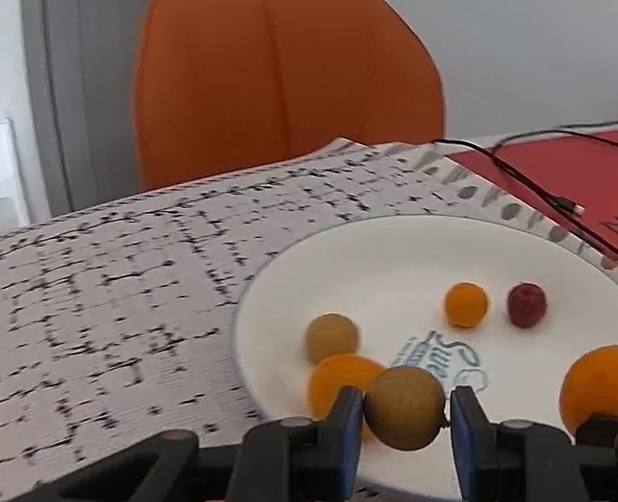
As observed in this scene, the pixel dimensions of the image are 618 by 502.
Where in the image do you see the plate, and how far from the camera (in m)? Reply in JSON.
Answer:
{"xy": [578, 286], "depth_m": 0.283}

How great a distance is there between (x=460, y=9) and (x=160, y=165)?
2.659 ft

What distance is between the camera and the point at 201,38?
66.5 centimetres

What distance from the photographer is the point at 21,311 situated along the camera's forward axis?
0.317 metres

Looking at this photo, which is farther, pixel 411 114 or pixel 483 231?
pixel 411 114

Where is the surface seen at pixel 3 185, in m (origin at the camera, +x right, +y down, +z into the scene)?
(-0.909, -0.194, 1.433)

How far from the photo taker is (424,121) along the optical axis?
0.804m

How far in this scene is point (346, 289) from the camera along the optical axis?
1.007 ft

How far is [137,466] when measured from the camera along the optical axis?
8.7cm

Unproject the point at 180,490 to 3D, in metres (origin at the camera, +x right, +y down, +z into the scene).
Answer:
(-0.022, 0.038, 0.083)

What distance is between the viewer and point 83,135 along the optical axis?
151.8 cm

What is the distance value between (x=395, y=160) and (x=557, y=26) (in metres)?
0.628

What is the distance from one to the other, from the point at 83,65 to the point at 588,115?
1313mm

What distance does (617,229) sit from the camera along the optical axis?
0.413 meters

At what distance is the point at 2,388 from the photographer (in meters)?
0.259

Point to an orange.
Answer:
(341, 376)

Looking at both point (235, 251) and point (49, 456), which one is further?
point (235, 251)

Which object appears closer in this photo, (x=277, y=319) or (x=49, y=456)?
(x=49, y=456)

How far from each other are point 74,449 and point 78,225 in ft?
0.736
